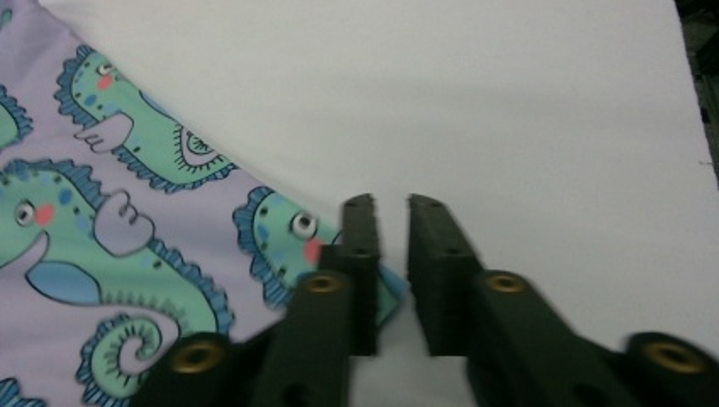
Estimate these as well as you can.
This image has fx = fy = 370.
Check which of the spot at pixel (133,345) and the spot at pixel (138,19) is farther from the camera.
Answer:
spot at pixel (138,19)
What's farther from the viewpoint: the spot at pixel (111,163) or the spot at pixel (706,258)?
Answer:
spot at pixel (111,163)
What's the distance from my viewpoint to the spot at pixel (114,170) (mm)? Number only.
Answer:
141
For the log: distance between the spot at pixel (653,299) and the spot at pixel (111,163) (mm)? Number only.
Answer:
195
